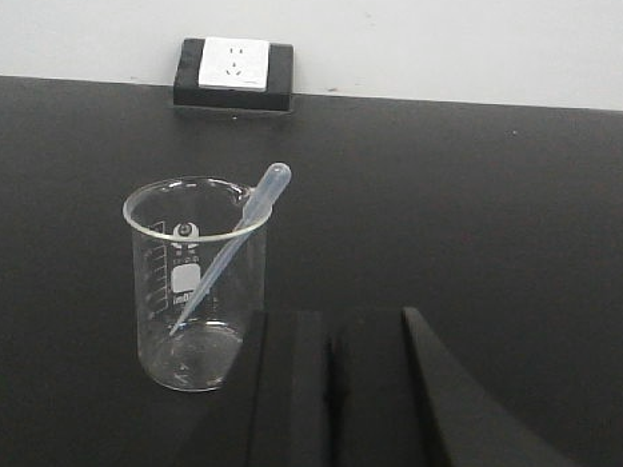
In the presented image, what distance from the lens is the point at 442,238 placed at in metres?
0.54

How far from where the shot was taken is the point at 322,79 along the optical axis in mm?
883

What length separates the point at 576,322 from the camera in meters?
0.45

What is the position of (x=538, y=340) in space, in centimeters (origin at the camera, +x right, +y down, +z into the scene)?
(14.5, 6.9, 42.5)

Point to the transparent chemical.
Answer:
[230, 239]

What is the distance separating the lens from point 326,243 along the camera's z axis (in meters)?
0.52

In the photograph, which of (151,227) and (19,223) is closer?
(151,227)

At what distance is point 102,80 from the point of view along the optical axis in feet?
2.90

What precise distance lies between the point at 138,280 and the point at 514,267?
11.50 inches

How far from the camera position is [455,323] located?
436 mm

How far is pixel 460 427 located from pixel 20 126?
0.73 metres

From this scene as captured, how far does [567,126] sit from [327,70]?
1.054 ft

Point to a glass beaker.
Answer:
(196,286)

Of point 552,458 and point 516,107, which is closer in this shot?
point 552,458

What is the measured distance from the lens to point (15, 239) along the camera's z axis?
0.50 meters

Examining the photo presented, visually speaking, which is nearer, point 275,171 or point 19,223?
point 275,171

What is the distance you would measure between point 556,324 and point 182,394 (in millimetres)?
246

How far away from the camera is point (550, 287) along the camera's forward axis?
1.582 ft

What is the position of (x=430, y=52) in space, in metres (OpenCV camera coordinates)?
(0.160, -0.243, 0.867)
